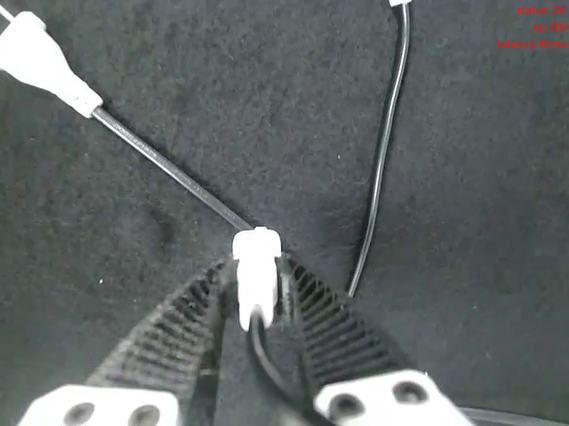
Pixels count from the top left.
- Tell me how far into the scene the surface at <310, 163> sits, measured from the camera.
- 16.6 centimeters.
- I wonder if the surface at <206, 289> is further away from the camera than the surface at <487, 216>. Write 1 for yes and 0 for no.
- 0
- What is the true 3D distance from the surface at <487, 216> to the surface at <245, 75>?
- 11.7 centimeters.
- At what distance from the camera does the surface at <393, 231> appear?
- 17.2 centimeters.
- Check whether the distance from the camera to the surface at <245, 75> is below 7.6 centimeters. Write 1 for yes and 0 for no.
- 0
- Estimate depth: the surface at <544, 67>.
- 16.3 centimeters.
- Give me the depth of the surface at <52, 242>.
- 16.8 centimeters.
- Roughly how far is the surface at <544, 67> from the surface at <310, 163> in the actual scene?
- 10.2 centimeters.
